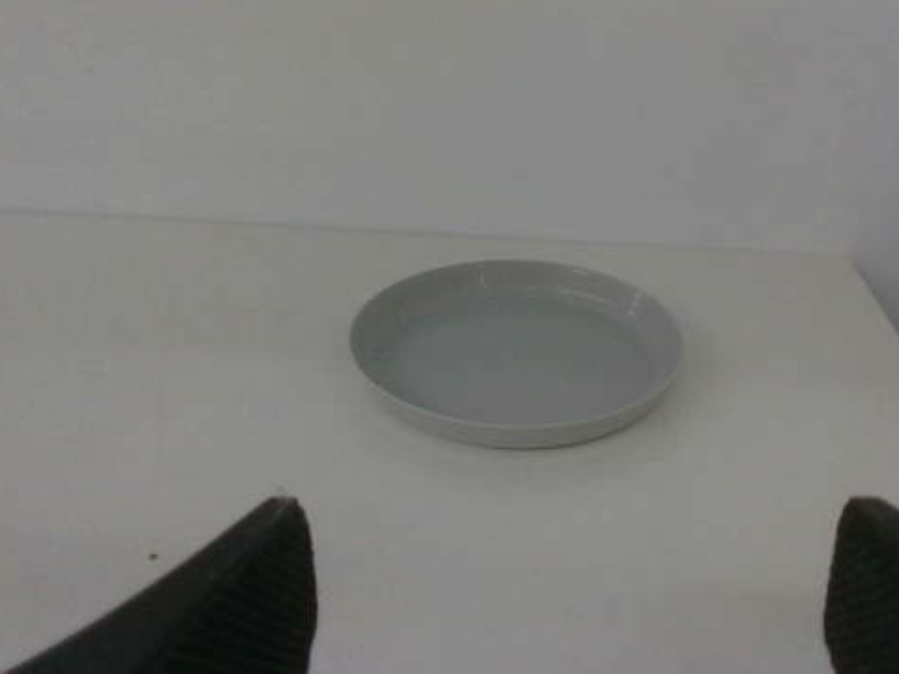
Input: Along the approach direction, how far must the gripper still advance to reach the grey bowl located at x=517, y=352?
a: 34.6 cm b: 54.5 cm
Output: a
Input: Please say if the grey bowl is on the left or right of the tool.
a: left b: right
Output: a
